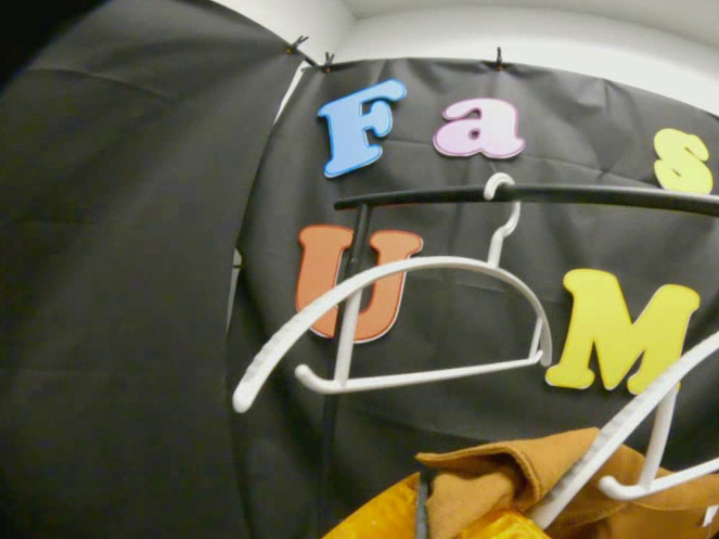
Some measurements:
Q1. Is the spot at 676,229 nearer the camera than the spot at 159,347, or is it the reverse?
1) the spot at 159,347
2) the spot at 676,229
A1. 2

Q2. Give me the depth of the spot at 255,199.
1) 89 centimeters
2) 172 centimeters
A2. 1

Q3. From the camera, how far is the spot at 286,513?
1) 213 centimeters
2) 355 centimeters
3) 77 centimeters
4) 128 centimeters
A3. 3

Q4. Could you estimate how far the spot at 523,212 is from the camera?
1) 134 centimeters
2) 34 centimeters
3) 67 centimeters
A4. 3

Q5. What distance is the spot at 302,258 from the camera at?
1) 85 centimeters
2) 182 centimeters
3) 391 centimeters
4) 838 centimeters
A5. 1

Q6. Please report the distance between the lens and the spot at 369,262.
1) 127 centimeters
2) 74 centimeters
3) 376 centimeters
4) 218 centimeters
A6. 2

